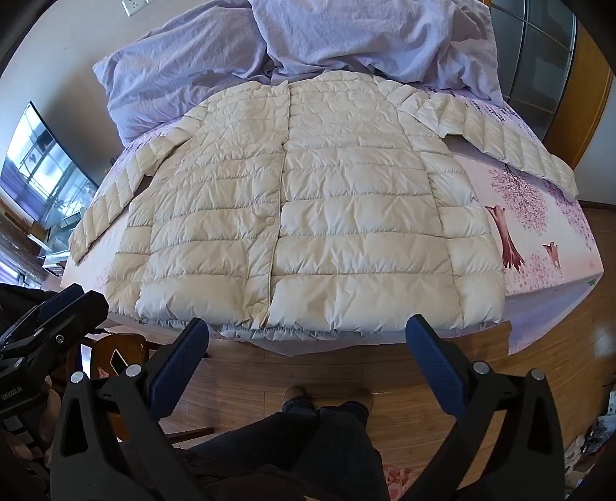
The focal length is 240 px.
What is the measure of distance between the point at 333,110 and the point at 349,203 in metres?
0.244

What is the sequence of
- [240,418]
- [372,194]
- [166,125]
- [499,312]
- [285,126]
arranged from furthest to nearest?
[240,418], [166,125], [285,126], [372,194], [499,312]

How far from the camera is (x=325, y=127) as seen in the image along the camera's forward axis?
0.346 meters

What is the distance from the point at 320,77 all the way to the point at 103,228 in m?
0.577

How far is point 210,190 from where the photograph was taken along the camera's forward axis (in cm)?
29.5

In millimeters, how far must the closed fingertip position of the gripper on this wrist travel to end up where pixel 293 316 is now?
84

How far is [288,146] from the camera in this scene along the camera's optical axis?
1.063 ft

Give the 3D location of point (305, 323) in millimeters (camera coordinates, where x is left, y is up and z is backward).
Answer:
(1, -65, -207)

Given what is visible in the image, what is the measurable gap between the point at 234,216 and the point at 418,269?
0.708ft

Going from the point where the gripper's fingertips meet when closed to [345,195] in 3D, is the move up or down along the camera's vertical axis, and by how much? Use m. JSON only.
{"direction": "up", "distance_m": 0.099}

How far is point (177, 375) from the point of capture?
0.074 m

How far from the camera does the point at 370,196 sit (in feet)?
0.824

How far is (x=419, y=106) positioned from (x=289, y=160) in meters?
0.270

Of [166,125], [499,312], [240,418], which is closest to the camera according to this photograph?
[499,312]

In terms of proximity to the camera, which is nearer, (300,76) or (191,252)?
(191,252)

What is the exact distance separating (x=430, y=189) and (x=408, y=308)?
0.490 feet

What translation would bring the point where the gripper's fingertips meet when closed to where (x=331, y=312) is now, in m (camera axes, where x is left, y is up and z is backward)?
(-0.020, -0.018, -0.076)

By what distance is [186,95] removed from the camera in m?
0.480

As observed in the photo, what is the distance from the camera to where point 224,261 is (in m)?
0.251

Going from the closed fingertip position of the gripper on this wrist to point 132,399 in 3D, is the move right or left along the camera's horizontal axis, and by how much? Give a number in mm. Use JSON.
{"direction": "left", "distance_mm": 56}

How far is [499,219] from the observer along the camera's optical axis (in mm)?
245

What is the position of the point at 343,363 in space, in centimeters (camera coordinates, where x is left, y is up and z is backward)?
(-14.5, -45.4, -87.3)

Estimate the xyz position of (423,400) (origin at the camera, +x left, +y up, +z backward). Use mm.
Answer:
(-472, -609, -740)

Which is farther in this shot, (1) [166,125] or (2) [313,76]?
(1) [166,125]

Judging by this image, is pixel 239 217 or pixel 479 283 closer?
pixel 479 283

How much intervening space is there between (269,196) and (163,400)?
251mm

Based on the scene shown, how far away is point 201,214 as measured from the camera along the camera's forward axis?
282mm
